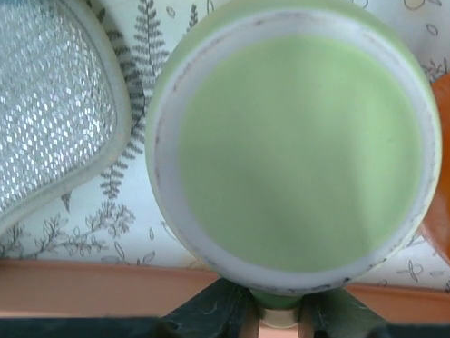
Given a maximum jaw aperture of 3.4 centimeters, is the light green mug at (294, 151) too wide to be grasped between the jaws? Yes or no?
yes
Using the silver scrubber at (14, 98) as the anchor, say whether the light green mug at (294, 151) is right or left of it in the image.
right
Measured from the silver scrubber at (14, 98), is the light green mug at (294, 151) up or down in the camera frame?
down
camera-relative depth of the silver scrubber at (14, 98) versus the light green mug at (294, 151): closer or farther?
farther
